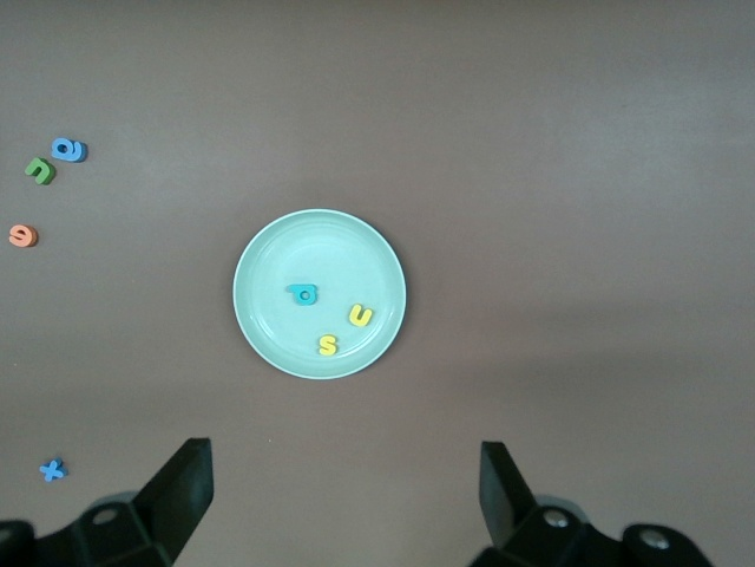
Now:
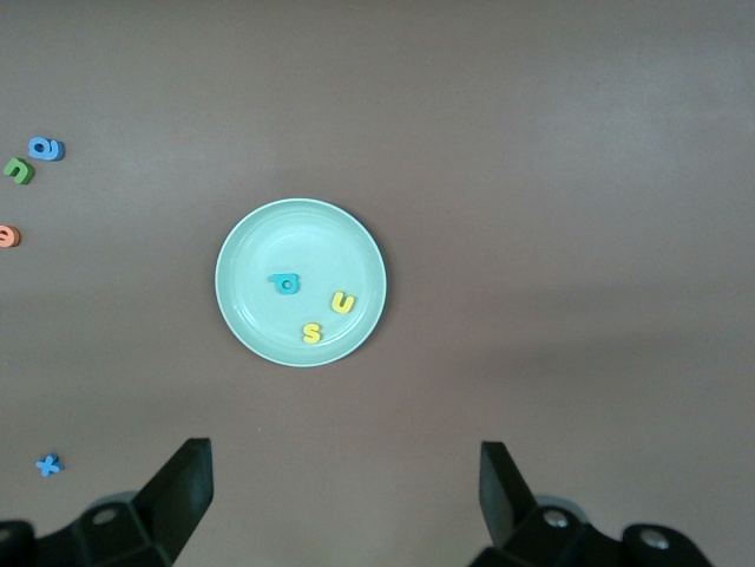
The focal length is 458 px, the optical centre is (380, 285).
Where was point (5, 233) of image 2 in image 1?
[23, 232]
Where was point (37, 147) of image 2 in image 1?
[60, 147]
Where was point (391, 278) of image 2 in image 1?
[410, 292]
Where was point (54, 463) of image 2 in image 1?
[59, 468]
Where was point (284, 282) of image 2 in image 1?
[302, 293]
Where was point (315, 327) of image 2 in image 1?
[331, 340]
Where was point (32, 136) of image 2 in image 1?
[56, 136]
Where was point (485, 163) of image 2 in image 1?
[509, 181]
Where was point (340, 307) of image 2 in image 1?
[357, 320]
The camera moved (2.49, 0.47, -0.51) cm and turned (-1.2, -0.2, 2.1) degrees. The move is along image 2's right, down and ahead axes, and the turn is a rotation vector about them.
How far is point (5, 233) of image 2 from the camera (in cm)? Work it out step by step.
Same point in image 1: (23, 232)
Lens distortion: small
Corrected for the turn = (23, 232) rotated by (1.2, 0.2, -2.1) degrees = (23, 236)
Parallax in x = 23 - 5 = 18 px
Pixels from centre = 23 - 380 = -357 px
Depth = (focal length * move right - pixels from centre * move ahead) / parallax = (458 * 2.49 - (-357) * (-0.51)) / 18 = (1140.42 - 182.07) / 18 = 958.35 / 18 = 53.2 cm
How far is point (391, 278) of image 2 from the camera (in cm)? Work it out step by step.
Same point in image 1: (410, 292)
Lens distortion: small
Corrected for the turn = (410, 292) rotated by (1.2, 0.2, -2.1) degrees = (412, 281)
Parallax in x = 412 - 391 = 21 px
Pixels from centre = 412 - 380 = 32 px
Depth = (focal length * move right - pixels from centre * move ahead) / parallax = (458 * 2.49 - 32 * (-0.51)) / 21 = (1140.42 - (-16.32)) / 21 = 1156.74 / 21 = 55.1 cm
